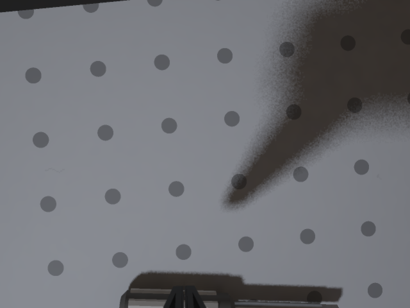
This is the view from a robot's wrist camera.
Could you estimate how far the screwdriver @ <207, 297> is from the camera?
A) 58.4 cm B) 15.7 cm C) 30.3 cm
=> B) 15.7 cm
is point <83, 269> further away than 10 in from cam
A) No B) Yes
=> A) No
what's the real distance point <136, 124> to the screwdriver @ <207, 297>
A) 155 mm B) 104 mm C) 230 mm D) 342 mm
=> B) 104 mm
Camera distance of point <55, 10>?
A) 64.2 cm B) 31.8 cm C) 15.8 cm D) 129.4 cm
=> C) 15.8 cm
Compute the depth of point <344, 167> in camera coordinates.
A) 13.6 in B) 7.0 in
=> B) 7.0 in
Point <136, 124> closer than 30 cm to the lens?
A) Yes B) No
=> A) Yes
